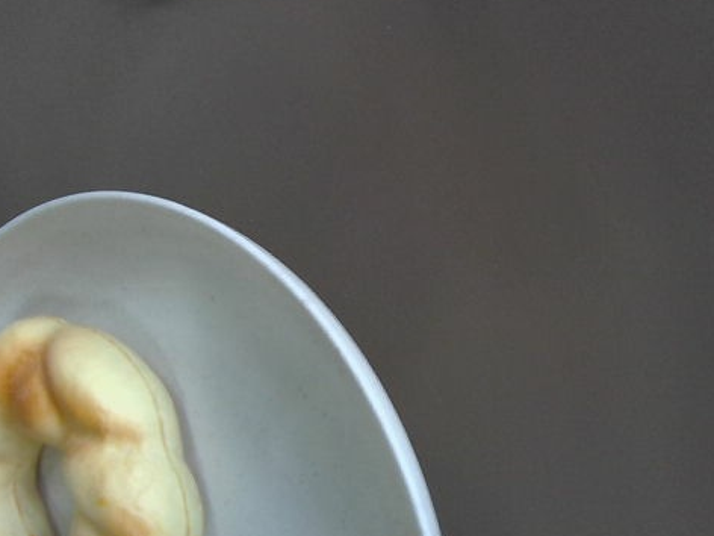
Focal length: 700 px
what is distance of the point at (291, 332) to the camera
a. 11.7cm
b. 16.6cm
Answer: b
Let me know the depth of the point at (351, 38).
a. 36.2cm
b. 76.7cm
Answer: a
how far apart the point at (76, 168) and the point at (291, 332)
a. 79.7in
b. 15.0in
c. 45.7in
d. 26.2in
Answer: b
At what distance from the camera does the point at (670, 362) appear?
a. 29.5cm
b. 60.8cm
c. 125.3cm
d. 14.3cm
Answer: a
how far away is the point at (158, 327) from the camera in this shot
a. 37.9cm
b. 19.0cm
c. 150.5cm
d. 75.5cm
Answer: b
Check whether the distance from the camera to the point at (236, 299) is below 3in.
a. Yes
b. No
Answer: b
